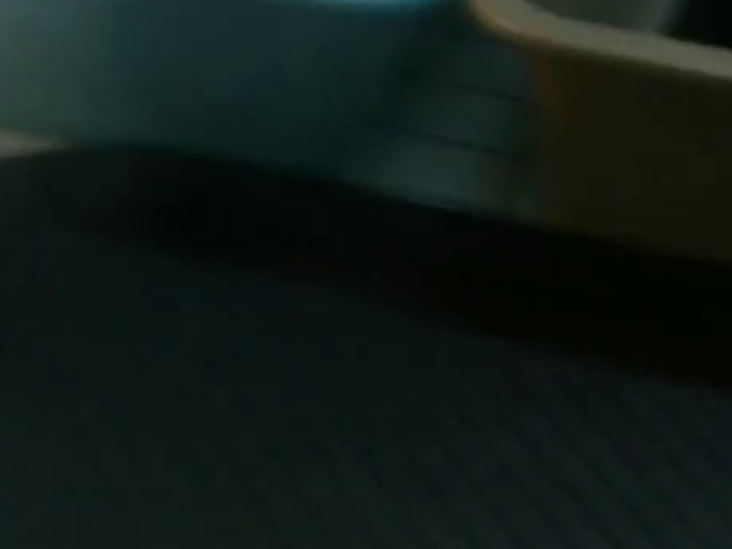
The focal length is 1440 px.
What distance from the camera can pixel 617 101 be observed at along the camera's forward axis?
38.6cm

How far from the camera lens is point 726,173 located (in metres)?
0.395

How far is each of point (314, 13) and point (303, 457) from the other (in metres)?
0.124

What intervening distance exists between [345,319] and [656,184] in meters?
0.097

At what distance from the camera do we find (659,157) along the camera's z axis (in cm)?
39.7

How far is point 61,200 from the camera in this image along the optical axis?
0.457 metres

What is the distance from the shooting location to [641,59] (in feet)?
1.205

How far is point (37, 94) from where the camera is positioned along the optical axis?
46.7 centimetres

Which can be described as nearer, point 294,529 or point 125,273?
point 294,529

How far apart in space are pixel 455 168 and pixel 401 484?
160 mm

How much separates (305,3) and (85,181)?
0.105 m

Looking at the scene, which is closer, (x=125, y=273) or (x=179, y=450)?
(x=179, y=450)

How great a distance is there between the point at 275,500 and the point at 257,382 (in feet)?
0.153

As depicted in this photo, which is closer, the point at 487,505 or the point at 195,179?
the point at 487,505

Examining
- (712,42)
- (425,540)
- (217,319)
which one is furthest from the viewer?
(712,42)

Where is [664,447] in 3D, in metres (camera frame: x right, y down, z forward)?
(0.079, 0.046, 0.379)

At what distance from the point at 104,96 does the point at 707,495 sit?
0.727 feet

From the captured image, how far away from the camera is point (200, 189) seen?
45.5 cm

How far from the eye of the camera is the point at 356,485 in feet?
1.190

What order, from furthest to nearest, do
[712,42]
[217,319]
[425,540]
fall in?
1. [712,42]
2. [217,319]
3. [425,540]

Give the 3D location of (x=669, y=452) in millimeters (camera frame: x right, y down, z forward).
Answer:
(80, 47, 377)

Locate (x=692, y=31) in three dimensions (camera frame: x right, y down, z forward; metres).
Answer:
(0.132, -0.098, 0.582)

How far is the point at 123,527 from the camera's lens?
1.144 feet
